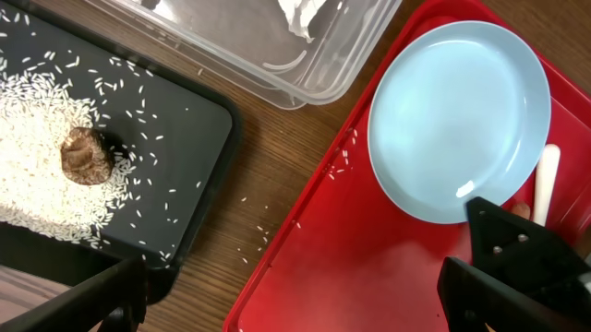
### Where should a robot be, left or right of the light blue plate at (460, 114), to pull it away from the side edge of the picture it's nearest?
Left.

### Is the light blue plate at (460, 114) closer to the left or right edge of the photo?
Right.

